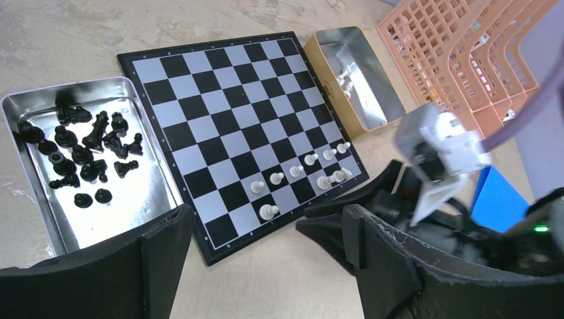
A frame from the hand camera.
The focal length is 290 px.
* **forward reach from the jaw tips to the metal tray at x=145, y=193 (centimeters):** 11.6
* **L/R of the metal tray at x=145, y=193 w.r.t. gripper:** left
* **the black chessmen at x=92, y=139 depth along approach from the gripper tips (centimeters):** 14.7
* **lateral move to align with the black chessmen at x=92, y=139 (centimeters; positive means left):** 20.5
